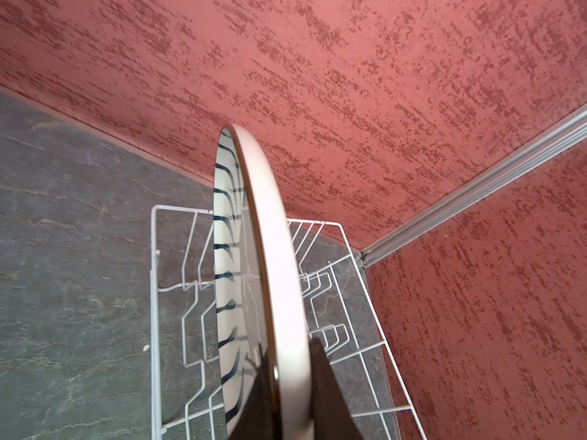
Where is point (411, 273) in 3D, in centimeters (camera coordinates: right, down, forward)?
(29.2, 12.4, 62.2)

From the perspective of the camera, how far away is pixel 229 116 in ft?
1.351

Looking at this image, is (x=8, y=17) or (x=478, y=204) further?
(x=478, y=204)

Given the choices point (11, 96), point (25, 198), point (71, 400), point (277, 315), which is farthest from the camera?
point (11, 96)

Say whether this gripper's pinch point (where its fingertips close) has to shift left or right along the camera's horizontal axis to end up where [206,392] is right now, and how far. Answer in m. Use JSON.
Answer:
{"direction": "left", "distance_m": 0.109}

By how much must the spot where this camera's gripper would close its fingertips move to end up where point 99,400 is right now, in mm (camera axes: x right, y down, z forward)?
(-202, 129, 166)

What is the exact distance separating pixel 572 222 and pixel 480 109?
22.9 centimetres

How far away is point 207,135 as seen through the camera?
439 mm

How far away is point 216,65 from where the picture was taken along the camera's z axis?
1.154 ft

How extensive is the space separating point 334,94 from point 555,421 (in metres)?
0.550

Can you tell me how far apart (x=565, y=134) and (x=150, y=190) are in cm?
72.4

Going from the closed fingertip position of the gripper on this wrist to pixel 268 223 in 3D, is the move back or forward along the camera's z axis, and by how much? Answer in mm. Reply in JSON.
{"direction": "back", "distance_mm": 17}

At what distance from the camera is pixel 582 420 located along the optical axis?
13.63 inches

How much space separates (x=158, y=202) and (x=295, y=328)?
0.413 metres

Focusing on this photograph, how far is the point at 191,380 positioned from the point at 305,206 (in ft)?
1.253

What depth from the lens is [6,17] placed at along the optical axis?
30.7 cm

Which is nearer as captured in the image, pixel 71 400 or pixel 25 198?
pixel 71 400

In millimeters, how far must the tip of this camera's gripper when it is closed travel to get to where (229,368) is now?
129

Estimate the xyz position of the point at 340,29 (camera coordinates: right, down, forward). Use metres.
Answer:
(0.062, -0.236, 0.322)

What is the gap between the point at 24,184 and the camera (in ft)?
1.031

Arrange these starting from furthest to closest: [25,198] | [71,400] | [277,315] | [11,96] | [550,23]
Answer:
[11,96], [550,23], [25,198], [71,400], [277,315]

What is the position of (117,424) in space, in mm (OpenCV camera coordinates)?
(-184, 200, 261)

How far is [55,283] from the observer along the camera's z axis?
285 millimetres

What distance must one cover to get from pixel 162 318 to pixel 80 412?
108 mm

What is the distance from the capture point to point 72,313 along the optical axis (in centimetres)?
28.1

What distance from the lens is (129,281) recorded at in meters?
0.331

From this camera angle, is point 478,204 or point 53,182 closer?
point 53,182
